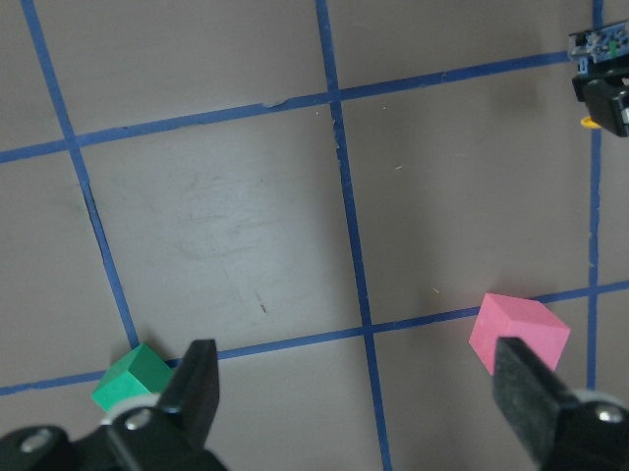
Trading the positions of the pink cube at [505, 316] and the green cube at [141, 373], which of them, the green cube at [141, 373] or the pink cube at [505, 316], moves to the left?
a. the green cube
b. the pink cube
b
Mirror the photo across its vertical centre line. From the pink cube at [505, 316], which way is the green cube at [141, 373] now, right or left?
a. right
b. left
a
